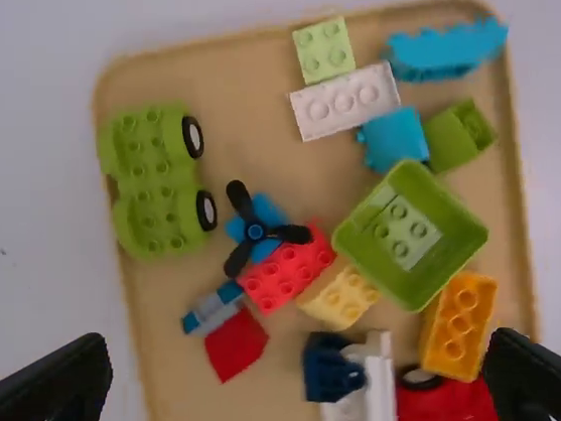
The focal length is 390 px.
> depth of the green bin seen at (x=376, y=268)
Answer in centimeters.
22.9 cm.
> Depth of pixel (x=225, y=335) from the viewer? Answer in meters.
0.259 m.
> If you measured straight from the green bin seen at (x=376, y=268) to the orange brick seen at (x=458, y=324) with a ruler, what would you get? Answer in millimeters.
68 mm.
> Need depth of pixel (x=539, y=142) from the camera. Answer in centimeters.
24.2 cm.
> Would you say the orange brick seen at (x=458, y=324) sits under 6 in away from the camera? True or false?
False.
